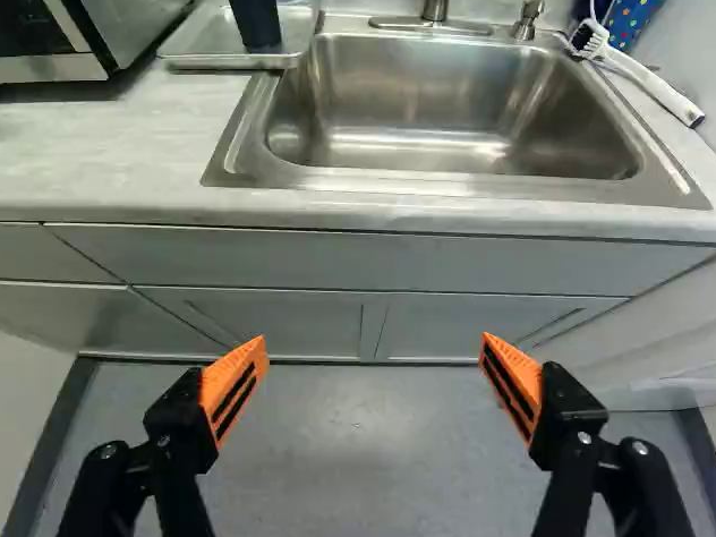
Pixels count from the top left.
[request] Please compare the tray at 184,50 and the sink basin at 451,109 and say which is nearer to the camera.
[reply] tray
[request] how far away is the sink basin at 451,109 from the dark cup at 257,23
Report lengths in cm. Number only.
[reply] 42.8
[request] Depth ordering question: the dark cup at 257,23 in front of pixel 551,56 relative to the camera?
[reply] Yes
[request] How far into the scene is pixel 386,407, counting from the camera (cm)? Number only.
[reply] 98.0
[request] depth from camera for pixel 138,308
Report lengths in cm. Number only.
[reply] 57.7
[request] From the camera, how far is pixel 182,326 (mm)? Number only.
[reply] 676
